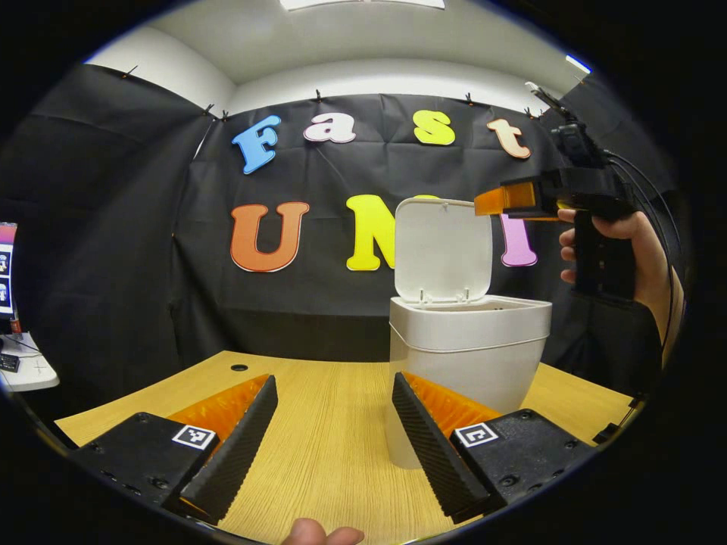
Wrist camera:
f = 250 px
Question: Give a pixel on the wooden desktop, and its distance along the optical axis in cm.
Answer: (326,446), 27.5 cm

Question: At what distance from the camera does the desktop garbage bin appear?
Answer: 20.1 cm

